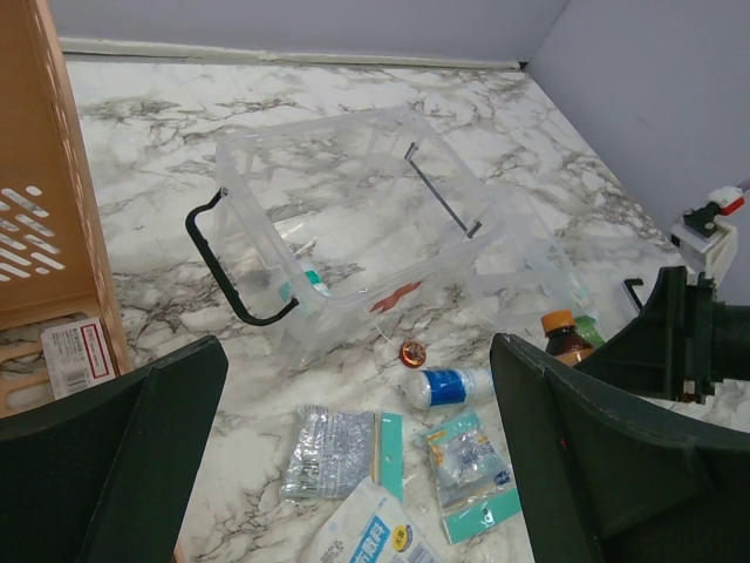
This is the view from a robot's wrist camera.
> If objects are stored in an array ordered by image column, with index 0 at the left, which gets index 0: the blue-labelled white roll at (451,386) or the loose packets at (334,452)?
The loose packets.
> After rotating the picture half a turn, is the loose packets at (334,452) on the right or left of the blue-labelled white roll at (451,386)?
Right.
